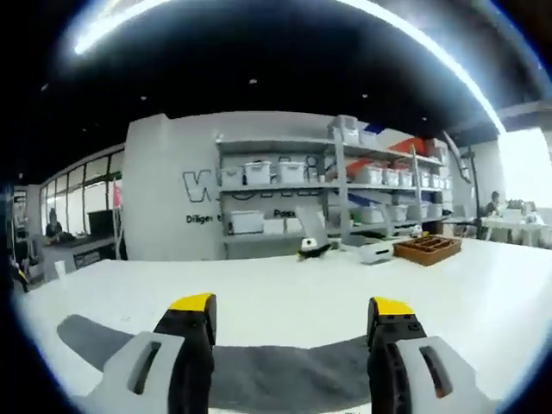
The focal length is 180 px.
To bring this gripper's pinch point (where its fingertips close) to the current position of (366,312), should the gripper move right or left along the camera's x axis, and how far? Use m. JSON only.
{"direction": "right", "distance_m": 0.180}

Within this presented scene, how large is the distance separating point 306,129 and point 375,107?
53.26 inches

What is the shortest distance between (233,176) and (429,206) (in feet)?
11.44

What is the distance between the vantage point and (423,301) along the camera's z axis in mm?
332

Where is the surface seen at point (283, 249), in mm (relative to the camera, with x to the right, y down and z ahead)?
(-44, 498, 2595)

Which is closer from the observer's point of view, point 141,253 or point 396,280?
point 396,280

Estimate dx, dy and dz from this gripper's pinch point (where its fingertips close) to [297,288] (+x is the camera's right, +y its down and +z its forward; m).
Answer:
(0.023, 0.176, 0.416)

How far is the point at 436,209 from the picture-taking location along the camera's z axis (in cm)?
272.5

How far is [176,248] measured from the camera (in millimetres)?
2286

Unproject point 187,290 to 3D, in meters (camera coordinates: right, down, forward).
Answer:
(-0.332, 0.252, 0.511)

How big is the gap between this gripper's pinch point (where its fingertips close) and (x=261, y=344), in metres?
0.25

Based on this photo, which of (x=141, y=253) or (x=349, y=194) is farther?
(x=349, y=194)

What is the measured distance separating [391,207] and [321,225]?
1577mm

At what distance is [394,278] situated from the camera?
518mm

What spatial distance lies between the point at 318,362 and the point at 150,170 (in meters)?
2.95

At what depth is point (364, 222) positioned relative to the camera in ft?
8.35

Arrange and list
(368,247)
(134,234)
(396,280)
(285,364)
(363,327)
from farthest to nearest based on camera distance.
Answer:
1. (134,234)
2. (368,247)
3. (396,280)
4. (363,327)
5. (285,364)

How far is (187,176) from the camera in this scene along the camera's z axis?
2325 mm

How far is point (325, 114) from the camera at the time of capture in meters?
2.81

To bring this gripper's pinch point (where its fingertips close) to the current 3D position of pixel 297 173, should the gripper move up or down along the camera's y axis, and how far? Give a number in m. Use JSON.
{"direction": "up", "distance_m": 0.525}

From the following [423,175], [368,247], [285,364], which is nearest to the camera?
[285,364]

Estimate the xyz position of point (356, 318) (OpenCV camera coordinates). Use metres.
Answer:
(0.158, 0.233, 0.341)

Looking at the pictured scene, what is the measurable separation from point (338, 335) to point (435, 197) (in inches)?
177.99

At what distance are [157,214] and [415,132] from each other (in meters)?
5.37

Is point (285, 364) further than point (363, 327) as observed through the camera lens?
No

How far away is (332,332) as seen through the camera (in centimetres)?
30.6

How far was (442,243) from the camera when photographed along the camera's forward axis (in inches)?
25.16
